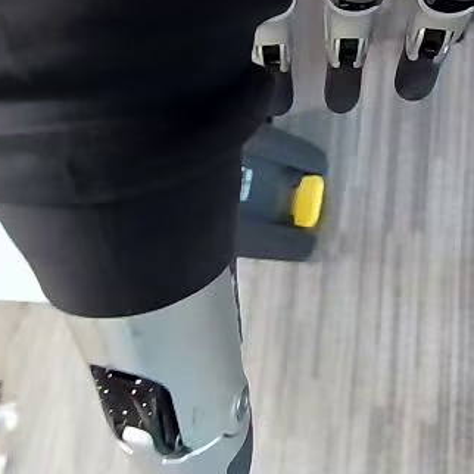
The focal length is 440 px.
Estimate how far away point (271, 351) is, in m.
1.05
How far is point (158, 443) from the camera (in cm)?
7.1
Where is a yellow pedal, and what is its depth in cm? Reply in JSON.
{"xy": [308, 195], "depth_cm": 101.1}
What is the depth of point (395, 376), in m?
0.77
